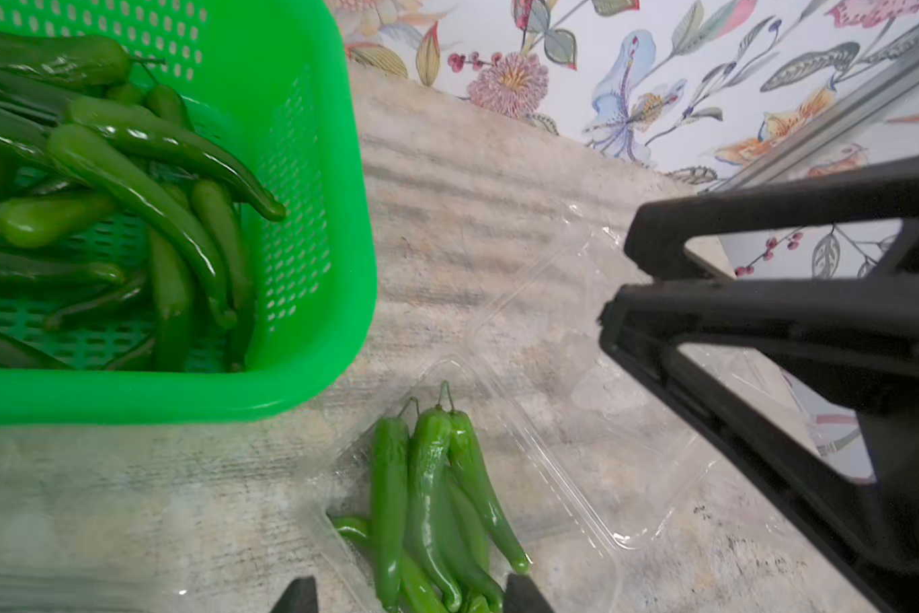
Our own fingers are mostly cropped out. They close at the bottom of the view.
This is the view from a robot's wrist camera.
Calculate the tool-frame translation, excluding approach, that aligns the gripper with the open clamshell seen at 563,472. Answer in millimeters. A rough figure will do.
right: 116 millimetres, then down: 150 millimetres
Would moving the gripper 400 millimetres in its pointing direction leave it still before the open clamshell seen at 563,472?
no
